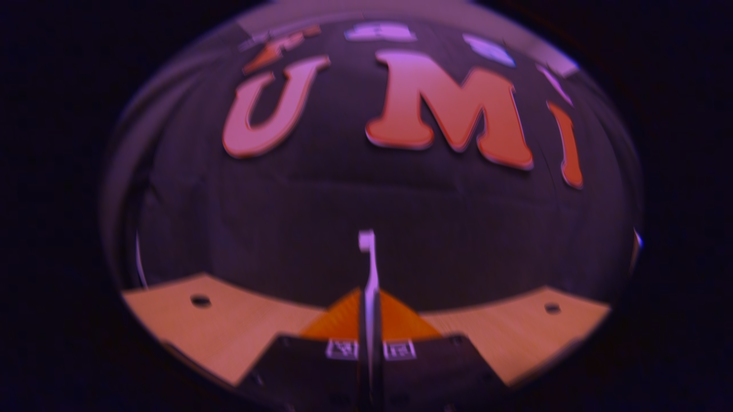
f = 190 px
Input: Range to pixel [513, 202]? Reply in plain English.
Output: I'd estimate 12.0 inches.
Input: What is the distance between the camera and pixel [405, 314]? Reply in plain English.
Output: Close to 3.8 inches.
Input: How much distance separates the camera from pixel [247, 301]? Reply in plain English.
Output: 13.2 inches.
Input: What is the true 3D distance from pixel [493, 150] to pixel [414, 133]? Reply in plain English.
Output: roughly 6.7 inches
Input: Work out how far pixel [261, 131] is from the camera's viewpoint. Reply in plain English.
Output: 12.9 inches.
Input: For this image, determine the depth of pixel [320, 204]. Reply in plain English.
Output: About 12.8 inches.
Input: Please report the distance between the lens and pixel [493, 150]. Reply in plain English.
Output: Depth: 11.1 inches.
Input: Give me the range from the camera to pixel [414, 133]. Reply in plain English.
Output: The camera is 11.7 inches from pixel [414, 133].
